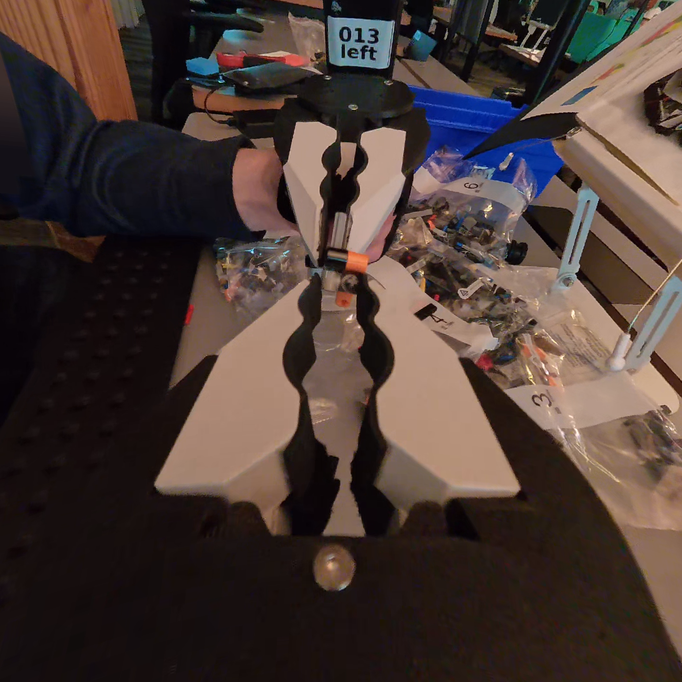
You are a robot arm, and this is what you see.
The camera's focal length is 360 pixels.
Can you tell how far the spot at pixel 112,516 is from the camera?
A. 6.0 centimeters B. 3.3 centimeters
A. 6.0 centimeters
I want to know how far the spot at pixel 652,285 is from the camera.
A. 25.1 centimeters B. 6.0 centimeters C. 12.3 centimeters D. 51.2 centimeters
D. 51.2 centimeters
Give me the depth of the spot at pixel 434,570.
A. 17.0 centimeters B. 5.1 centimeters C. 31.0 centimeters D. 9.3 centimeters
B. 5.1 centimeters
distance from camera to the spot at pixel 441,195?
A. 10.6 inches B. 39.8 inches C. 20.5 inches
C. 20.5 inches
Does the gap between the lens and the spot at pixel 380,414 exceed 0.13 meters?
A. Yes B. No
B. No
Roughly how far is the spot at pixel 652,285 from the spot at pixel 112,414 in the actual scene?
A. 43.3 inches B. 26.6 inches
B. 26.6 inches
